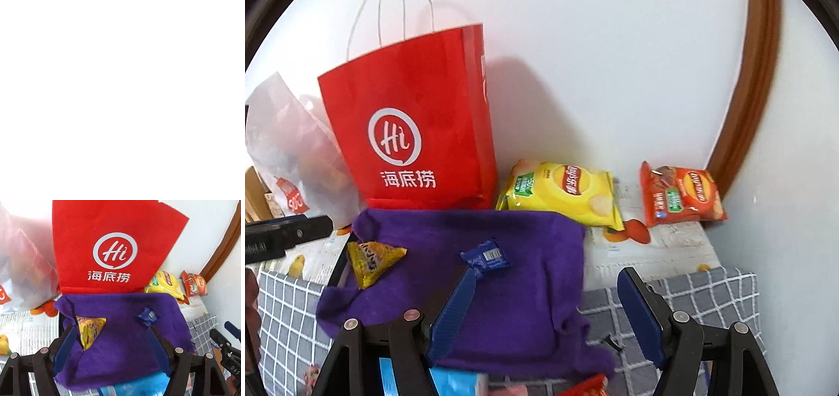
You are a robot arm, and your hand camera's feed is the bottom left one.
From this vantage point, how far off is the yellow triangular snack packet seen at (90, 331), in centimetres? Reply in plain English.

The yellow triangular snack packet seen at (90, 331) has a depth from the camera of 20.6 cm.

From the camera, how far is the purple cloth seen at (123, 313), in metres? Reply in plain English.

Measured from the camera, the purple cloth seen at (123, 313) is 0.305 m away.

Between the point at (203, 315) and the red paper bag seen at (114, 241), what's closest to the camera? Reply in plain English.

In this photo, of the point at (203, 315) and the red paper bag seen at (114, 241), the one closer to the camera is the red paper bag seen at (114, 241).

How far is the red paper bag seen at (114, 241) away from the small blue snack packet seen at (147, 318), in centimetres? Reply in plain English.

A straight line from the red paper bag seen at (114, 241) to the small blue snack packet seen at (147, 318) would be 21.1 cm long.

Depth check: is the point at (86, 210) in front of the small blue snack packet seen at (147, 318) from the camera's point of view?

Yes

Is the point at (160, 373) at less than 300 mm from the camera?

Yes

